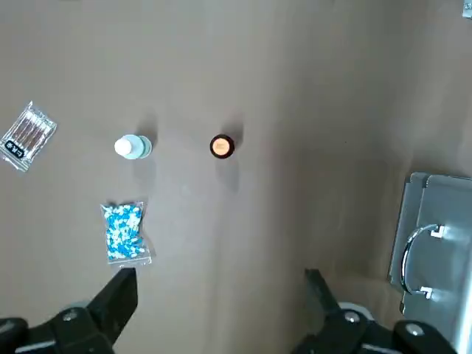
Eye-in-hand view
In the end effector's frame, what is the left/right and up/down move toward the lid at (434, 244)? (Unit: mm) 302 millimetres to the right and 79 millimetres down
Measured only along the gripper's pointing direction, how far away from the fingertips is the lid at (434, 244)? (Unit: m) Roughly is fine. approximately 0.27 metres
